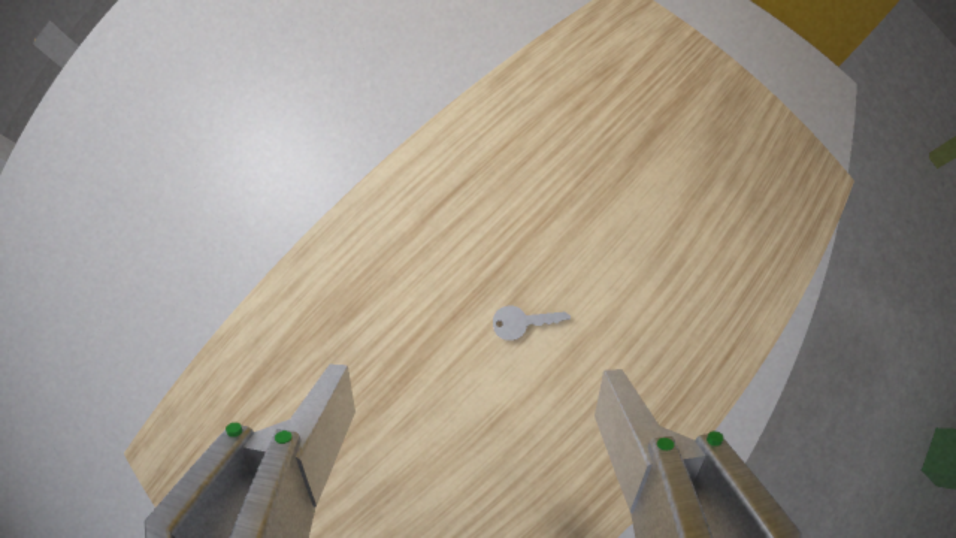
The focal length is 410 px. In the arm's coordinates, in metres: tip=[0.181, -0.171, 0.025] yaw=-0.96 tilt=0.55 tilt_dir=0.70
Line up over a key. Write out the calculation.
Key: at (522, 322)
Where the gripper would land: (485, 380)
Error right in the picture ≈ 0.021 m
Error up in the picture ≈ 0.033 m
Picture right, in the arm's axes = (cos(yaw), sin(yaw)) = (cos(-0.96), sin(-0.96)) = (0.574, -0.819)
Picture up, in the arm's axes = (-sin(yaw), cos(yaw)) = (0.819, 0.574)
Move = error right · picture right + error up · picture up = 0.021 · (0.574, -0.819) + 0.033 · (0.819, 0.574) = (0.039, 0.002) m
Target = tip + move = (0.181, -0.171) + (0.039, 0.002) = (0.220, -0.169) m
Length of the move = √(0.039² + 0.002²) = 0.039 m
Lined up to begin with (within 0.02 m)? 0.039 ≥ 0.02, so no
